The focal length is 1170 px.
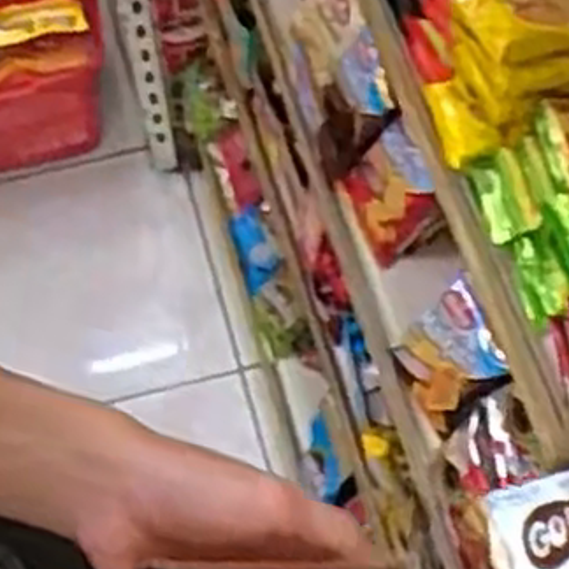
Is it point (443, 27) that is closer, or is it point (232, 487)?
point (232, 487)

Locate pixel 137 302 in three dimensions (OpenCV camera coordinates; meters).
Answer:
(-0.202, 0.026, 1.624)

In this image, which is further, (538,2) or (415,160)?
(415,160)

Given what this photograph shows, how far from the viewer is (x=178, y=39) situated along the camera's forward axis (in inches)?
61.62

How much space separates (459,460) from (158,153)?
3.183ft

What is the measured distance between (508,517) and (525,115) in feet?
0.67

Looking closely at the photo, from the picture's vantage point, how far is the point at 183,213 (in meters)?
1.65

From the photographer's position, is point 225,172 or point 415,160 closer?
point 415,160

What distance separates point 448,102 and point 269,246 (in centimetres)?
80.0

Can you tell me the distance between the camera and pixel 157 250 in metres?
1.64

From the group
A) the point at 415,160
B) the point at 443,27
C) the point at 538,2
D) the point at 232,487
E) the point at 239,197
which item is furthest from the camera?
the point at 239,197

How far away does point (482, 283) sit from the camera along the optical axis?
615mm

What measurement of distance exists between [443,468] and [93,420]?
0.41 meters

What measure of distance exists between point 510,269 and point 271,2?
521 millimetres

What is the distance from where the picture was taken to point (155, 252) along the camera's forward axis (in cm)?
164.4

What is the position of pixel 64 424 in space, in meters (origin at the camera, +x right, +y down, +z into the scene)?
(-0.088, 0.055, 0.462)

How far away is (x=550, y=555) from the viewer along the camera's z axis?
1.763 feet

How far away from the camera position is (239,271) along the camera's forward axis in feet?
4.85

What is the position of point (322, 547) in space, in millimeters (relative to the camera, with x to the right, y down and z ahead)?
(15, 102, 449)

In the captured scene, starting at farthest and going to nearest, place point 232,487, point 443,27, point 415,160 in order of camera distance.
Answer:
point 415,160, point 443,27, point 232,487

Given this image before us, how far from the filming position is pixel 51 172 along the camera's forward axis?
171.5 cm

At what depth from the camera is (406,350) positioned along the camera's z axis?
2.808 feet

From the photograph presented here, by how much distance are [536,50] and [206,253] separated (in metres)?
1.03
